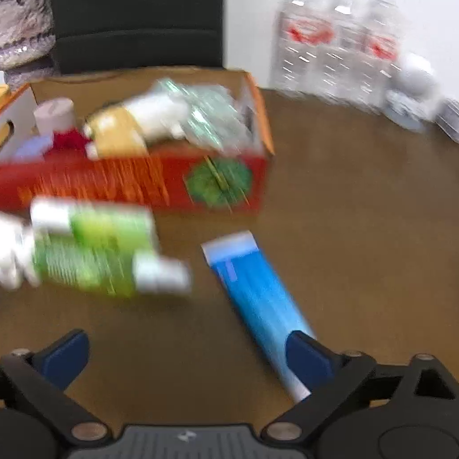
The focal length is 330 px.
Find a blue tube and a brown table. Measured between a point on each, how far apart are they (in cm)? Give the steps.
Blue tube: at (259, 290), depth ≈ 23.7 cm
Brown table: at (388, 209), depth ≈ 32.2 cm
Gap in the image plane ≈ 18.9 cm
Depth gap = 32.2 − 23.7 = 8.5 cm
Distance = √(gap in the image plane² + depth gap²) = √(18.9² + 8.5²) = 20.7 cm
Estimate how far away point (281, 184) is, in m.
0.34
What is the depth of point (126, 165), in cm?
27.0
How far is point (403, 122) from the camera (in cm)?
46.7
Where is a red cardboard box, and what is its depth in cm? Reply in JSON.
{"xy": [108, 184], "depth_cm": 28.8}
